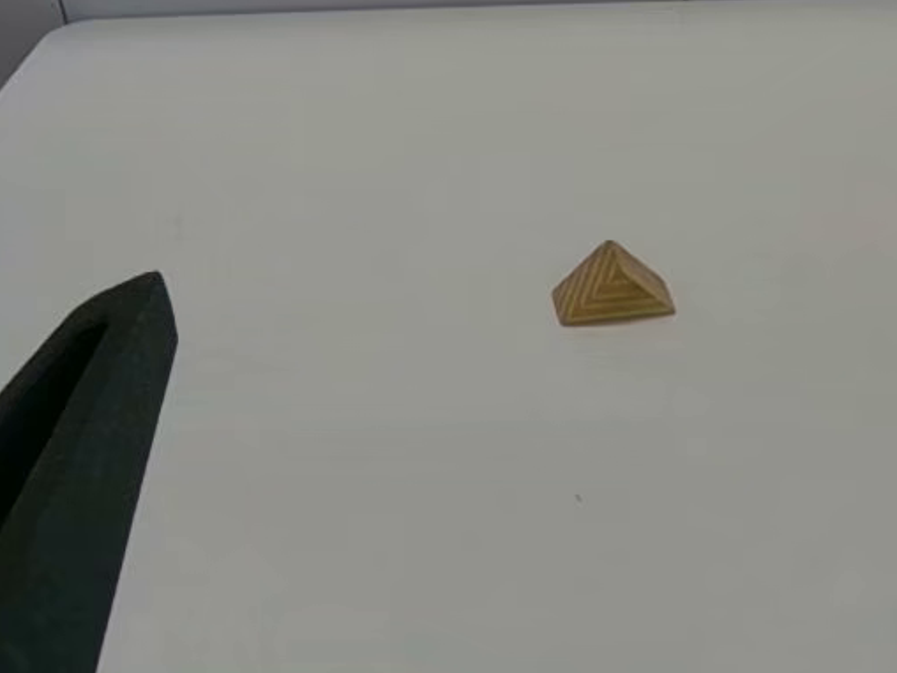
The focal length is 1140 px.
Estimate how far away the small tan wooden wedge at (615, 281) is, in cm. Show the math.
Physical size ≈ 4.4 cm
Opposite edges: (553, 288), (660, 277)
Apparent size = √((660 - 553)² + (288 - 277)²) = 108 px
Depth = focal length × physical size / apparent size = 1140 × 4.4 / 108 = 46.4 cm
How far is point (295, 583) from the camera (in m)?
0.37
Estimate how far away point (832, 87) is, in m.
0.62
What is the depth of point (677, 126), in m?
0.59
